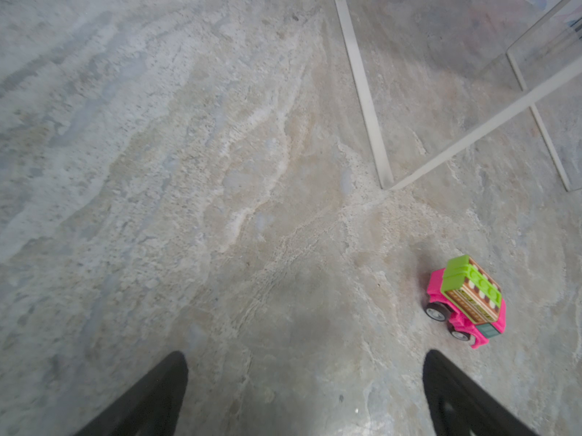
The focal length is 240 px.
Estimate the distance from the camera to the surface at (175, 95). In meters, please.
roughly 0.144 m
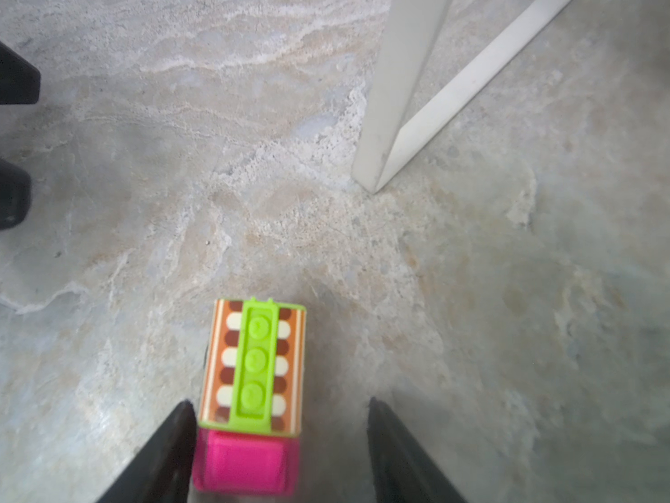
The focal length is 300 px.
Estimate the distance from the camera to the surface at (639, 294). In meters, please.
roughly 0.128 m
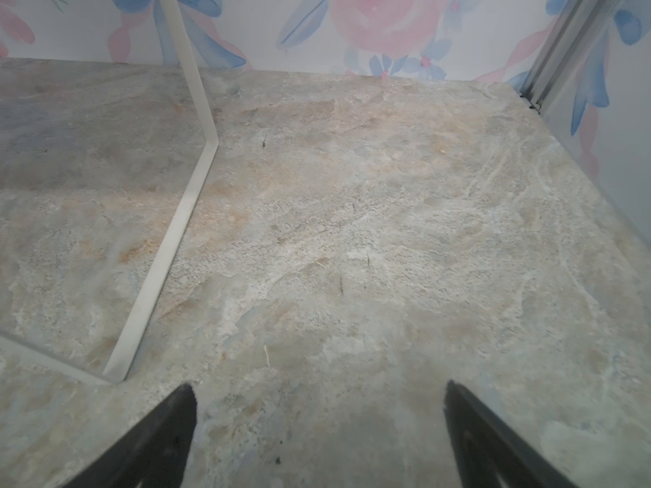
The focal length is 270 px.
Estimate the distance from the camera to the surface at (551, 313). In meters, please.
roughly 0.178 m
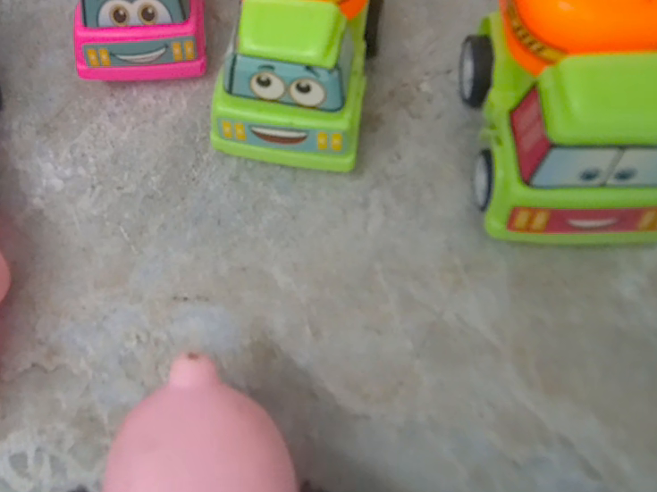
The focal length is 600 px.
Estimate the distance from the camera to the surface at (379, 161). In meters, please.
roughly 0.129 m
